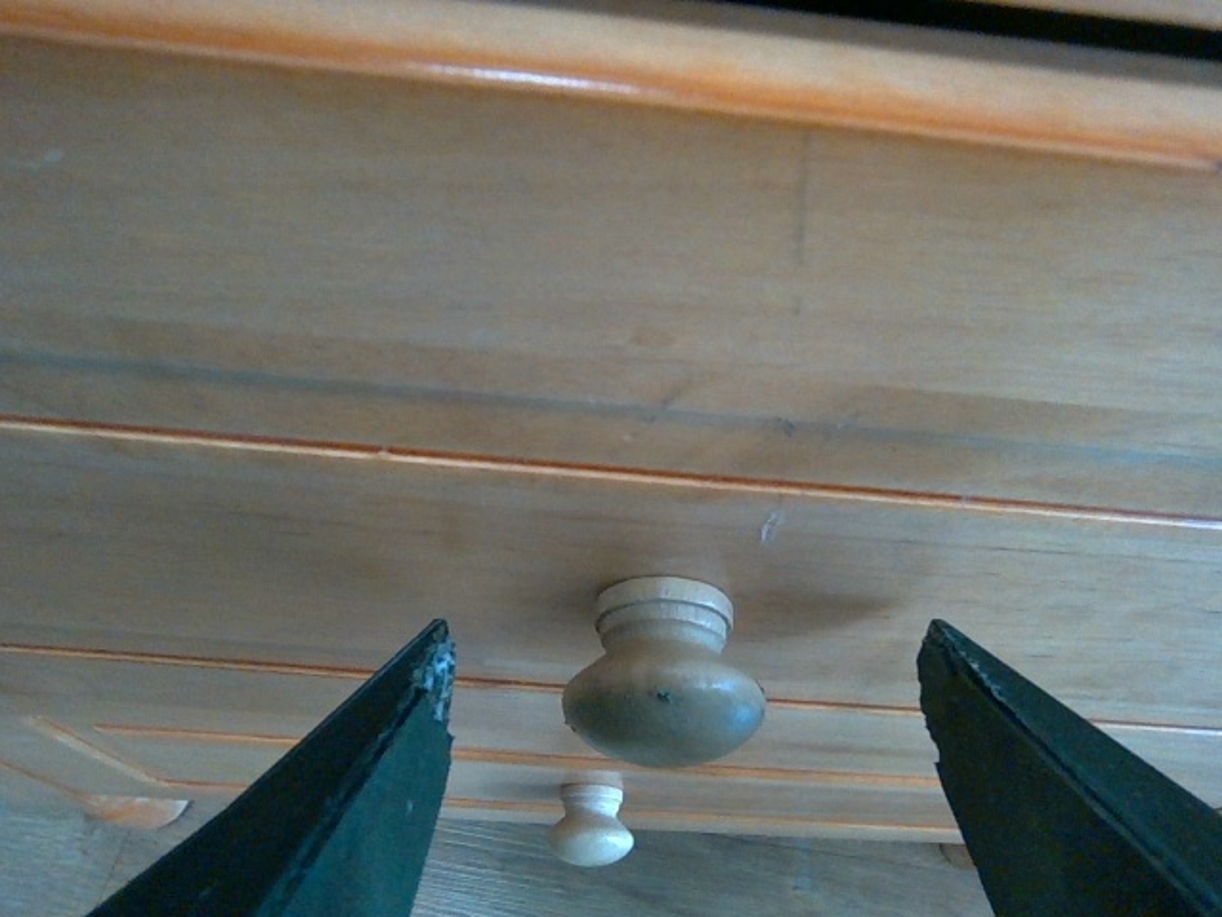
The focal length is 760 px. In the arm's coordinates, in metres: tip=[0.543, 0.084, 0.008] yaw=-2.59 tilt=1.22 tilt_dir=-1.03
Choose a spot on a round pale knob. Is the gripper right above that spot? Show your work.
Round pale knob: pixel (587, 839)
Spot straight below the gripper: (672, 638)
Gap right in the picture ≈ -0.008 m
Gap up in the picture ≈ 0.008 m (as if seen from straight overhead; perspective puts the point's pixel below the landing spot)
Picture right, in the arm's axes = (cos(yaw), sin(yaw)) = (cos(-2.59), sin(-2.59)) = (-0.852, -0.524)
Picture up, in the arm's axes = (-sin(yaw), cos(yaw)) = (0.524, -0.852)
Move = gap right × picture right + gap up × picture up = -0.008 × (-0.852, -0.524) + 0.008 × (0.524, -0.852) = (0.011, -0.003) m
Goal = tip + move = (0.543, 0.084) + (0.011, -0.003) = (0.554, 0.081) m
Length of the move = √(0.011² + (-0.003)²) = 0.011 m
Lined up (within 0.02 m)? 0.011 < 0.02, so yes
